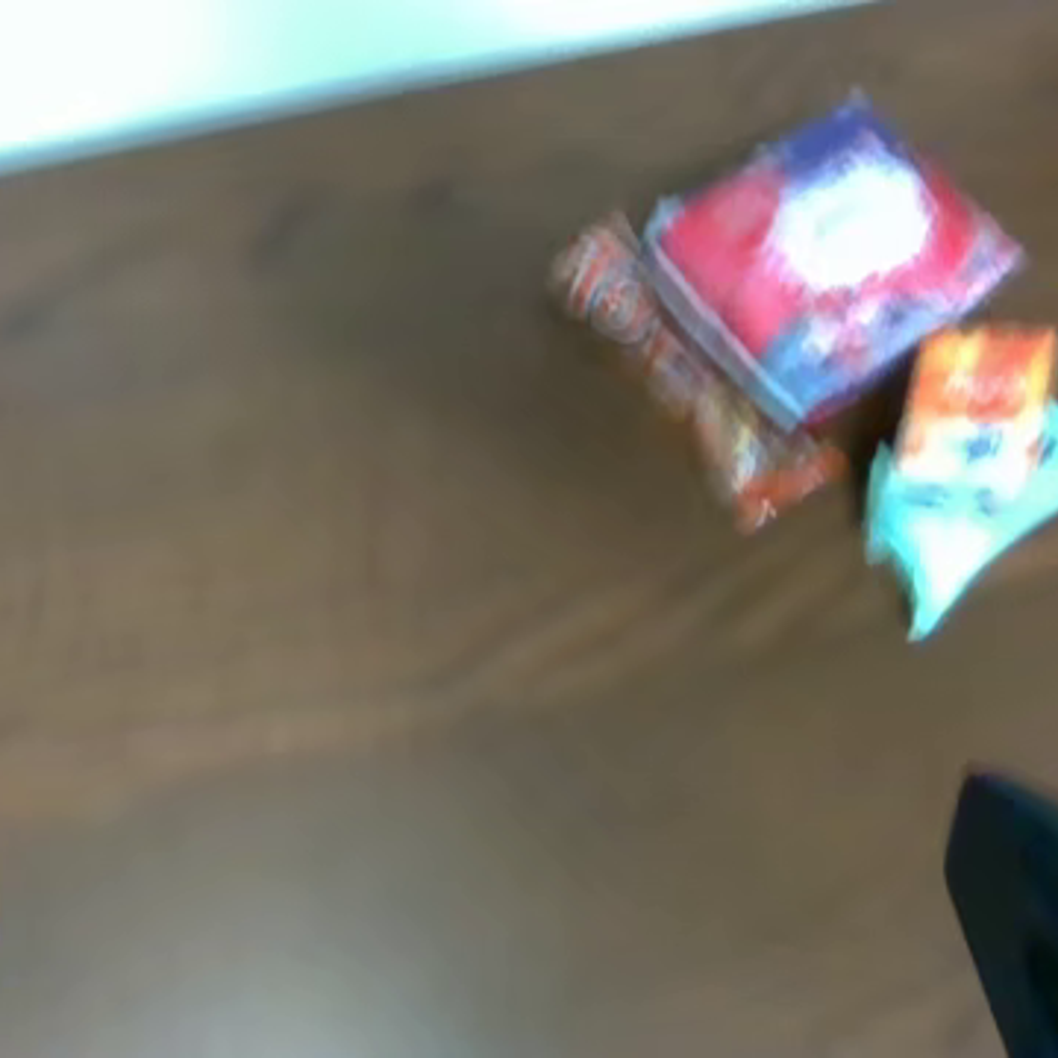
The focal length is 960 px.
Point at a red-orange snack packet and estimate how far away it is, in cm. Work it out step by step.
Location: (774, 465)
Opposite edges: (583, 232), (798, 500)
Span in pixels = sqrt((798 - 583)**2 + (500 - 232)**2) = 344 px
Real span ~ 16.8 cm
Distance = focal length * real span / span in pixels = 960 * 16.8 / 344 = 46.9 cm
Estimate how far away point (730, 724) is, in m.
0.43
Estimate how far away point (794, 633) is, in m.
0.44
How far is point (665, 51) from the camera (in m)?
0.55
